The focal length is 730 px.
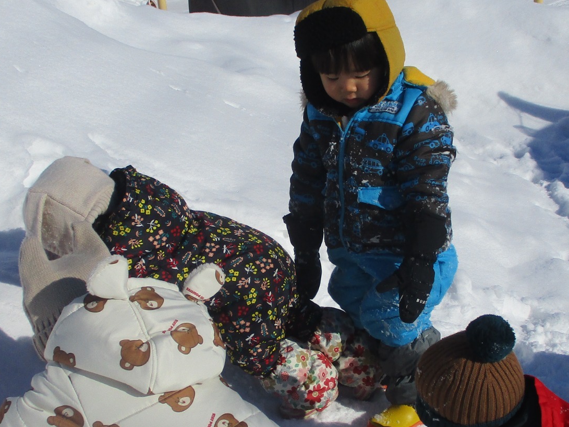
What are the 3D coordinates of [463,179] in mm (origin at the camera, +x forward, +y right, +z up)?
(4113, 1011, 188)

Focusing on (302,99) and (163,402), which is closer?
(163,402)

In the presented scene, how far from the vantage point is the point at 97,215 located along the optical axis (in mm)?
1941

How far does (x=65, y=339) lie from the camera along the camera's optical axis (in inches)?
60.8

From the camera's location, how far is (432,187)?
2.04 metres

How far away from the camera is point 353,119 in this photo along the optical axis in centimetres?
217

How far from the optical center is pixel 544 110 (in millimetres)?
5158

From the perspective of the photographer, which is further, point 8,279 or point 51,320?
point 8,279

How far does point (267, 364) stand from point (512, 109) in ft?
11.8

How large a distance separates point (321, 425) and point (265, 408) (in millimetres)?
196

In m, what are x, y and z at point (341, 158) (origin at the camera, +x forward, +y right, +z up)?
(2.22, 0.17, 0.17)

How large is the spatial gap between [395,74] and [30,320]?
3.89 feet

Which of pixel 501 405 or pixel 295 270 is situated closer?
pixel 501 405

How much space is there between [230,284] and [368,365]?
601 millimetres

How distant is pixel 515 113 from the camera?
5165 mm

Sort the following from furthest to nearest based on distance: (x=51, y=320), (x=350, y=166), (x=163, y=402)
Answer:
(x=350, y=166) > (x=51, y=320) > (x=163, y=402)

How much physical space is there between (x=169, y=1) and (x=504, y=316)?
874 cm

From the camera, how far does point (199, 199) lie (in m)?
3.07

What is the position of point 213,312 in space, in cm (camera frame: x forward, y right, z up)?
(218, -21, -30)

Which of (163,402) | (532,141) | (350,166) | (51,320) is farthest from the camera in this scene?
(532,141)

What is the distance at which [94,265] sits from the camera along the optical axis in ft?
6.03

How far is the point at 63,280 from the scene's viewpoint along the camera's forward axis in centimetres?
186

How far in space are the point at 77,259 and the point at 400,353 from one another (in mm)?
1061
